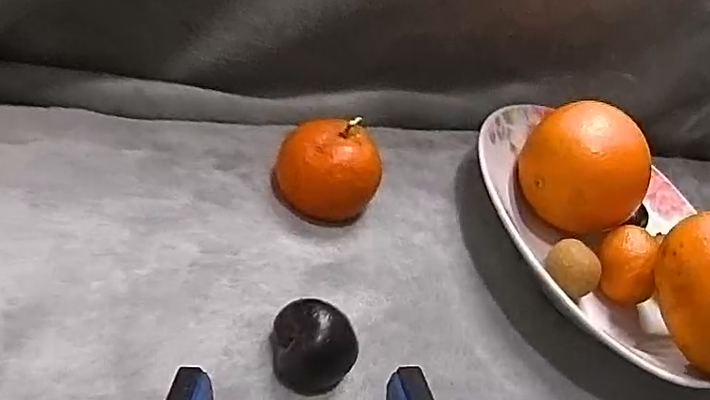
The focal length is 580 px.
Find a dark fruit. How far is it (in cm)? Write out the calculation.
Location: (313, 346)
Endpoints: (314, 299), (314, 393)
Apparent size = 393 - 299 = 94 px
Actual size ≈ 2.8 cm
Distance = focal length × actual size / apparent size = 580 × 2.8 / 94 = 17.3 cm
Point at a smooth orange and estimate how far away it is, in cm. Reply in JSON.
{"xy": [584, 164], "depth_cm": 23.2}
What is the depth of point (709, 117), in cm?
39.8
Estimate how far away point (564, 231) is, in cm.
26.3
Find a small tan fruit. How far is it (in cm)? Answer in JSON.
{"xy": [573, 265], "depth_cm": 22.5}
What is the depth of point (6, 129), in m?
0.20
